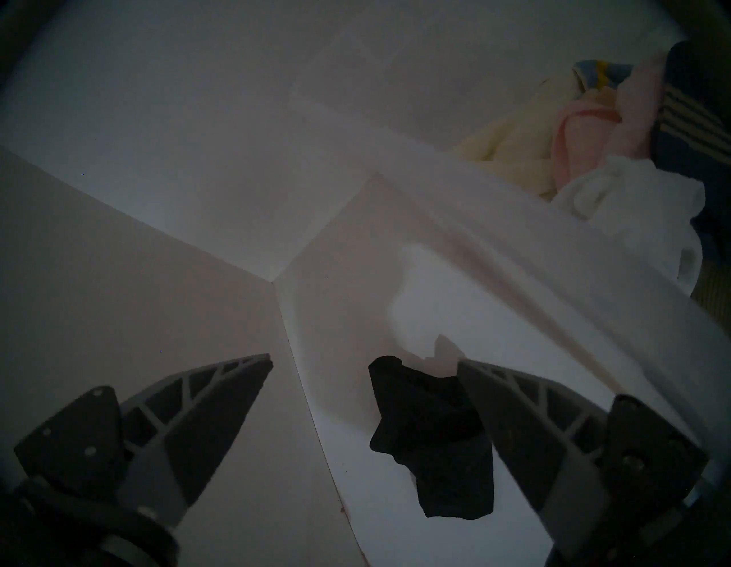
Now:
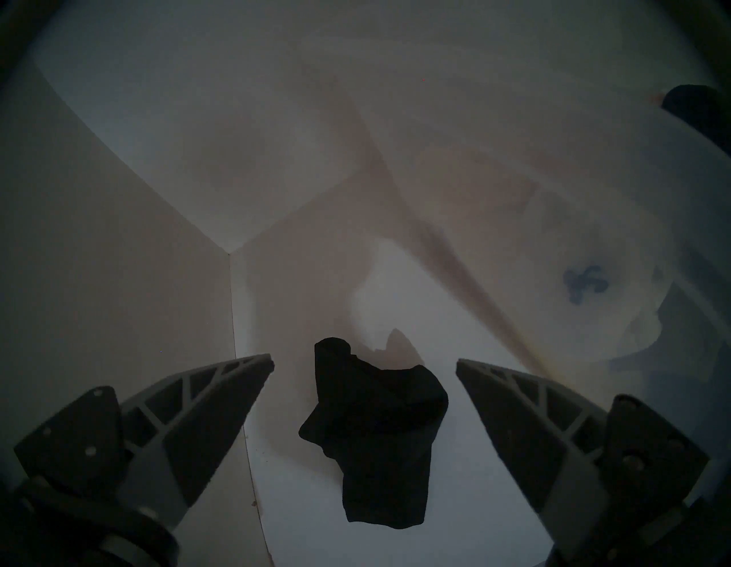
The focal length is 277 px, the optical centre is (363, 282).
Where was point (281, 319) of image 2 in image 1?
[332, 338]
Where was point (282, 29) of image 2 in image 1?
[263, 66]
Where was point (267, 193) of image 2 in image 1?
[293, 221]
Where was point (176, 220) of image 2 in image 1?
[218, 268]
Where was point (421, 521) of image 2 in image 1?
[490, 511]
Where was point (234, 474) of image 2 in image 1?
[320, 488]
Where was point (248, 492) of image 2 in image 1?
[335, 501]
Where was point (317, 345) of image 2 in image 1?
[371, 366]
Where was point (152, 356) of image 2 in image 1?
hidden
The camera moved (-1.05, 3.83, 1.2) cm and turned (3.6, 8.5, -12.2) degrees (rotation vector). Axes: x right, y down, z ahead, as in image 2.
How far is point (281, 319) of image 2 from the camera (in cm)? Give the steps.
Same point in image 1: (332, 338)
Lens distortion: small
With the camera's turn undone = (332, 338) rotated by (-3.6, -8.5, 12.2) degrees = (275, 346)
Disparity in y = 346 − 319 = 27 px
Pixels from centre = 346 − 282 = 64 px
Depth = (focal length × move down − pixels from centre × move ahead) / disparity = (277 × 3.83 − 64 × 1.2) / 27 = (1060.91 − 76.8) / 27 = 984.11 / 27 = 36.4 cm
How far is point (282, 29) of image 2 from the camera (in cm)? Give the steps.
Same point in image 1: (263, 66)
Lens distortion: too large to triangulate
Depth by eye ≈ 28.1 cm
